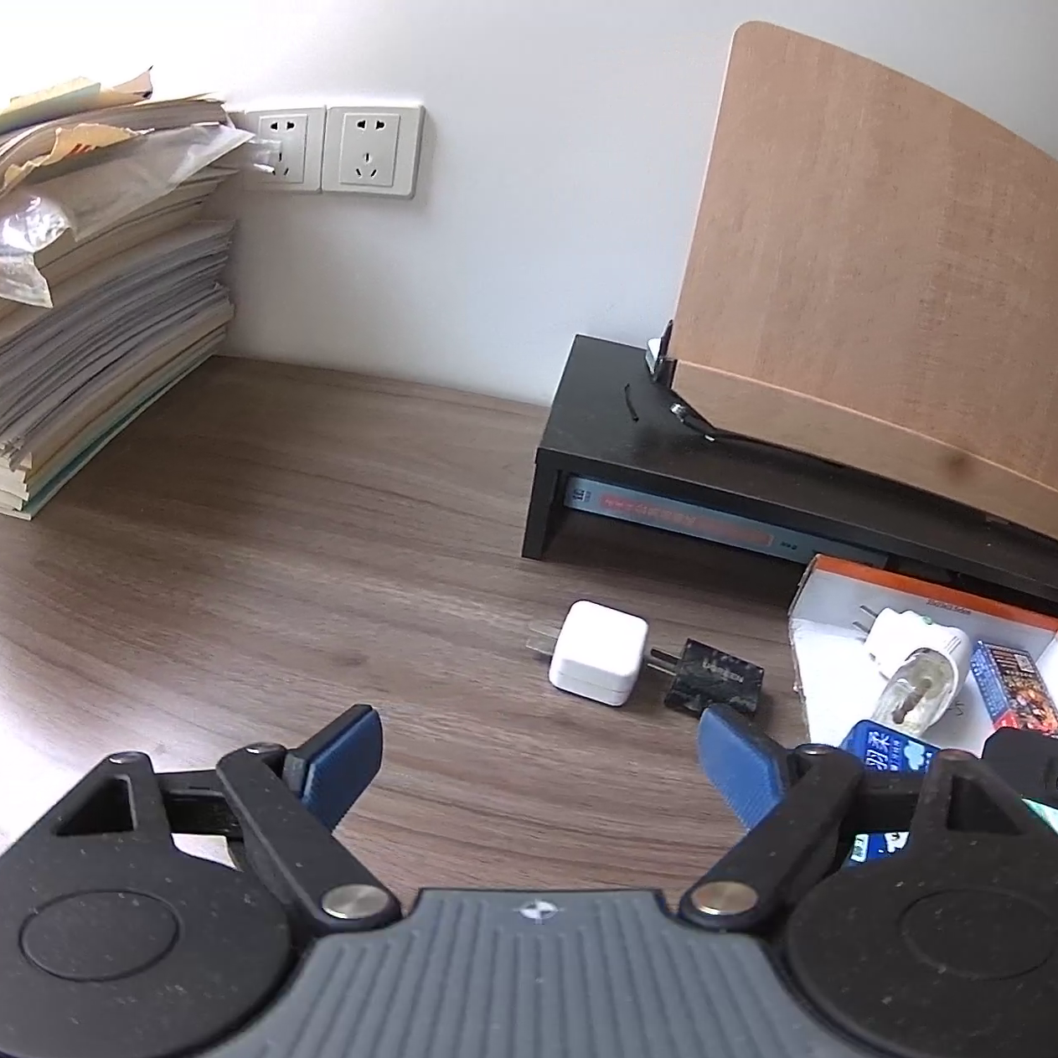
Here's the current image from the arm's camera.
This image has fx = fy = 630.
The white charger cube at x=603, y=644 and the orange-rimmed box at x=840, y=682: distance? Roughly is fine. Tell me briefly.
I'd say 15 centimetres.
Looking at the picture, what's the actual width of the white charger cube at x=603, y=644? Roughly is fine. Tell me briefly.
That'd be about 4 centimetres.
Range to the white charger cube at x=603, y=644? Roughly is fine. Tell me briefly.
Approximately 29 centimetres.
